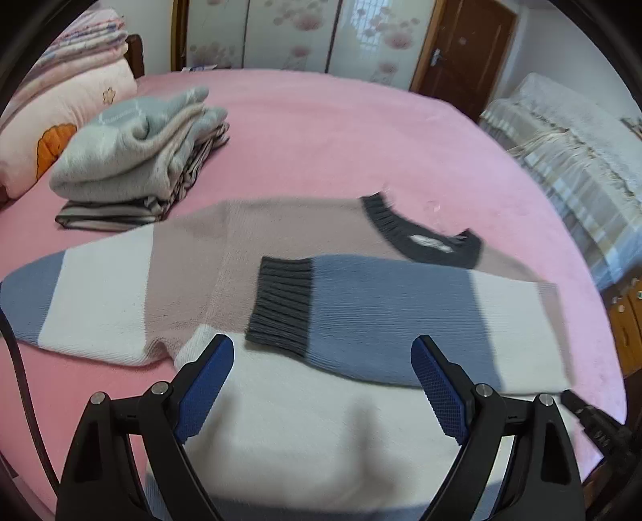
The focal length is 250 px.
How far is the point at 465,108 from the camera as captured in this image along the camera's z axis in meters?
2.014

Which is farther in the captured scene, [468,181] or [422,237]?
[468,181]

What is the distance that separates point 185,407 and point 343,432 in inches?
4.74

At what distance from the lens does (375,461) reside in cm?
13.1

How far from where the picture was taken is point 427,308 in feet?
0.658

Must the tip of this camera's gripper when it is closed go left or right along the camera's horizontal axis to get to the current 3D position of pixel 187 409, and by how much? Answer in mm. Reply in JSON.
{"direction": "left", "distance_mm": 43}

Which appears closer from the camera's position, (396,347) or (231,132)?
(396,347)

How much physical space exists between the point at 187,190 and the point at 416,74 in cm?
213.5

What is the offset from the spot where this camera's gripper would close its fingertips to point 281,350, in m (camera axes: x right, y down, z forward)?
(-0.028, 0.023, 0.043)

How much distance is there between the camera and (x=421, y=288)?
21.1cm

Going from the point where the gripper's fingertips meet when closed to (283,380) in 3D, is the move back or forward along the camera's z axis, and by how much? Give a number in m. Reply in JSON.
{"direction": "forward", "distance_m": 0.030}

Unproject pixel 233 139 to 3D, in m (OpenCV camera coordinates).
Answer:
(-0.155, -0.239, 0.381)

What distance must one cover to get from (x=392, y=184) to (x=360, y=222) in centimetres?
13.5

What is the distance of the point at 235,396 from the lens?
14.9cm

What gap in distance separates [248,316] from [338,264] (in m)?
0.090

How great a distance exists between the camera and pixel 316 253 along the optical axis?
0.749ft

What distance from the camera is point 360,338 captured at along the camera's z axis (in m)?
0.185

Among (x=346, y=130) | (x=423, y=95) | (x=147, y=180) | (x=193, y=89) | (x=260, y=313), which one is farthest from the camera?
(x=423, y=95)

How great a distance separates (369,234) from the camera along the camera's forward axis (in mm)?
251

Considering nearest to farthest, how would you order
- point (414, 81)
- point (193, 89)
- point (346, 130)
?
point (193, 89)
point (346, 130)
point (414, 81)

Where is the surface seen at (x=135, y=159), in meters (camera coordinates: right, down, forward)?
(-0.195, -0.119, 0.187)

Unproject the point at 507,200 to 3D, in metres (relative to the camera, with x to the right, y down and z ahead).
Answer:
(0.412, -0.155, 0.408)

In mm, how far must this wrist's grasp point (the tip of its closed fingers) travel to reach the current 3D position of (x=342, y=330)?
61

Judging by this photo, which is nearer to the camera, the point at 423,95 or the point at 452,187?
the point at 452,187

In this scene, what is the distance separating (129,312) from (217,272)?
9.1 centimetres

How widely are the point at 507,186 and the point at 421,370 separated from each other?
0.619 metres

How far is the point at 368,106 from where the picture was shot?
2.113ft
